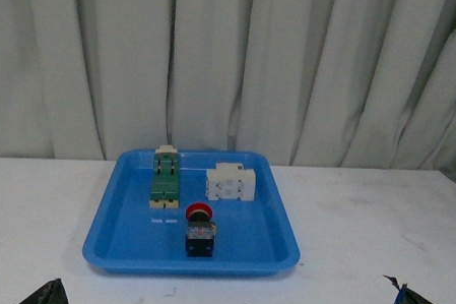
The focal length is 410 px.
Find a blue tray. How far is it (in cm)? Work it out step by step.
Pixel: (128, 239)
Endpoints: (99, 209), (287, 215)
Apparent size = √((287 − 99)² + (215 − 209)²) = 188 px
Real size ≈ 25.8 cm
Distance = focal length × real size ÷ apparent size = 410 × 25.8 ÷ 188 = 56.3 cm
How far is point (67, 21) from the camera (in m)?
0.605
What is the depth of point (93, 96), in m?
0.693
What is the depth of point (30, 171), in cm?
72.0
